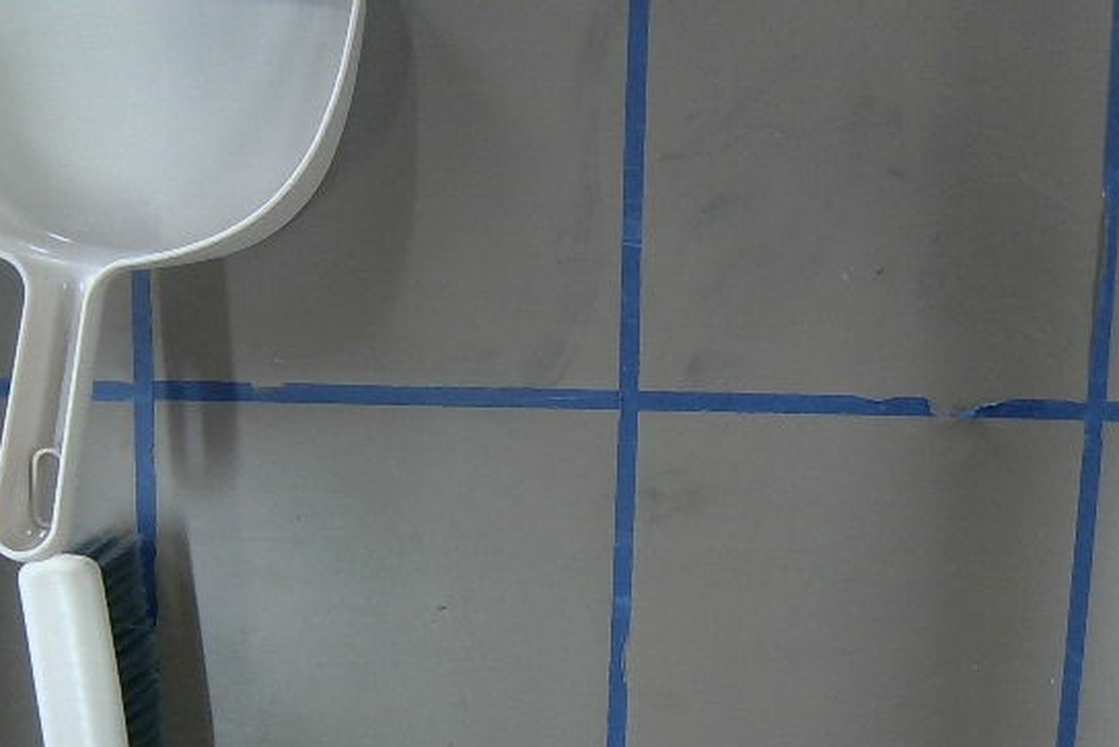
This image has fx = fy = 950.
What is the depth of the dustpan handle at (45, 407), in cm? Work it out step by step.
True size: about 13.3 cm
Edge pixels: (23, 561), (65, 268)
Size in the image = sqrt((65 - 23)^2 + (561 - 268)^2) = 296 px
Depth = focal length * true size / size in the image = 950 * 13.3 / 296 = 42.7 cm
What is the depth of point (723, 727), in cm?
49.8
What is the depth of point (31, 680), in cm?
49.3
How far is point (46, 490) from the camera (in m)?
0.428
